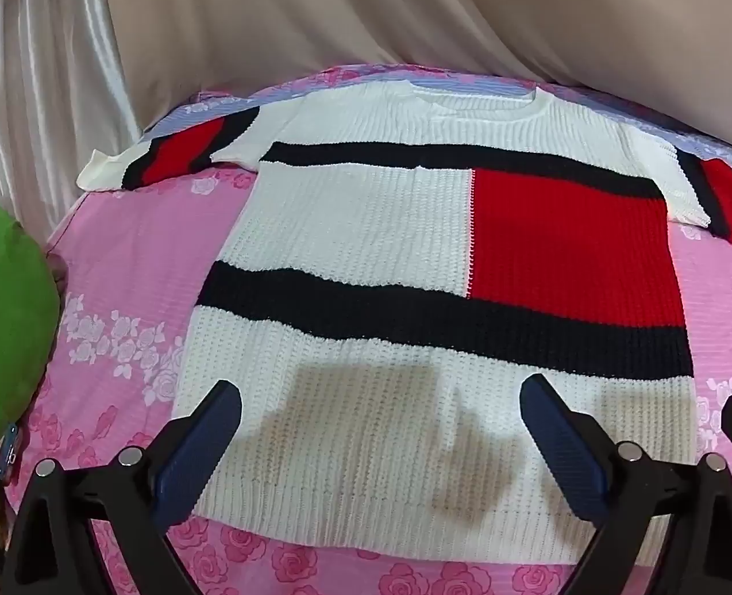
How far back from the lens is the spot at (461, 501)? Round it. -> 0.17 meters
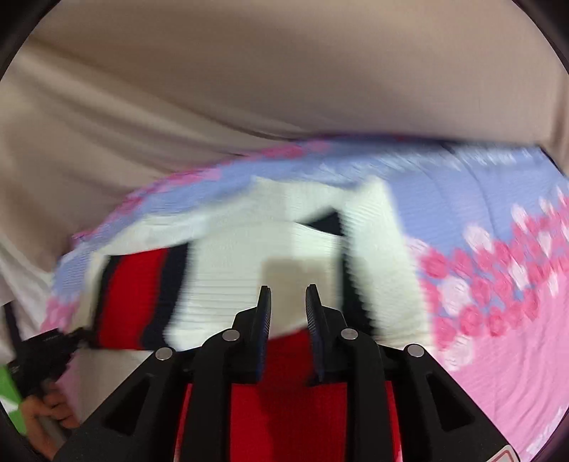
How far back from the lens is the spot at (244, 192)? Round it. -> 0.29 meters
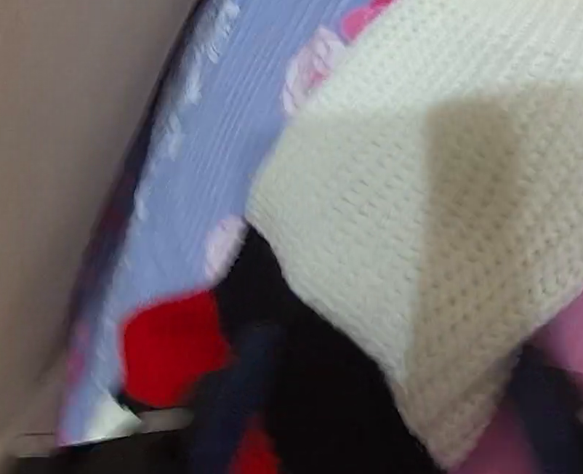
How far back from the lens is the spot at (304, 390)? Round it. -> 0.13 meters
